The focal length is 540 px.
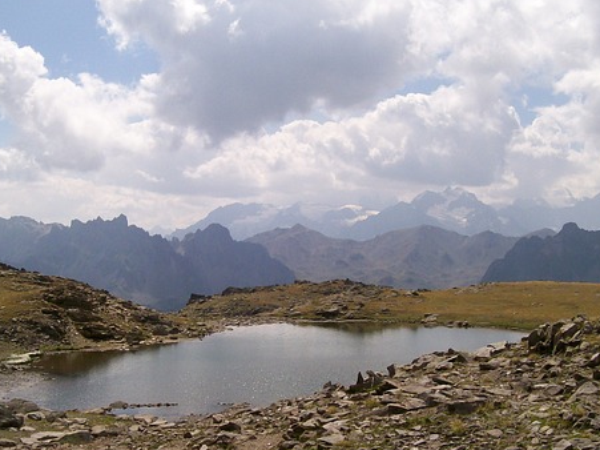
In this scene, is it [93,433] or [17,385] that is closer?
[93,433]

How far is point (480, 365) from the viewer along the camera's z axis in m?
37.2

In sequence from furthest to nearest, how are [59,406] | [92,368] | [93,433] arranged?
1. [92,368]
2. [59,406]
3. [93,433]

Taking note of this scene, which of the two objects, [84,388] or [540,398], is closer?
[540,398]

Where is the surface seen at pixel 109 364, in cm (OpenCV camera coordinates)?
(-2705, 1978, 7553)

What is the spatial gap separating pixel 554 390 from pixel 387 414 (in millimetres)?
8361

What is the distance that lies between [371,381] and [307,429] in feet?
30.0

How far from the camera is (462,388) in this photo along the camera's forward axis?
30854 mm

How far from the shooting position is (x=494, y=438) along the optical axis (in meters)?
22.1

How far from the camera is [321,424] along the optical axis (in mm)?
27654

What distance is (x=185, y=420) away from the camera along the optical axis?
4250 cm

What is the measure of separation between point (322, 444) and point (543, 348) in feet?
71.8

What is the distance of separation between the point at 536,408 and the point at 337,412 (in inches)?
408

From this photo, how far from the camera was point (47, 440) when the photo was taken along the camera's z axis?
32827mm

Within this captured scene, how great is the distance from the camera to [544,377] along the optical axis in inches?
1233

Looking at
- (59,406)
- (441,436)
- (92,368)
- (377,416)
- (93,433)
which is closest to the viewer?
(441,436)

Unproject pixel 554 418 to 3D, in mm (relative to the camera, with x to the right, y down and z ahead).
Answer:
(10660, 8162, 23164)

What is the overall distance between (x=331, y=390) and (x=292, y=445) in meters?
14.0

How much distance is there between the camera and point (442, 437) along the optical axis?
75.9ft

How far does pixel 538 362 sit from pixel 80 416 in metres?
35.0

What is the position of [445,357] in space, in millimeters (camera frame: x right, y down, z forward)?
(11216, 10314, 42473)

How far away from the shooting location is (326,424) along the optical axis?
89.8 feet
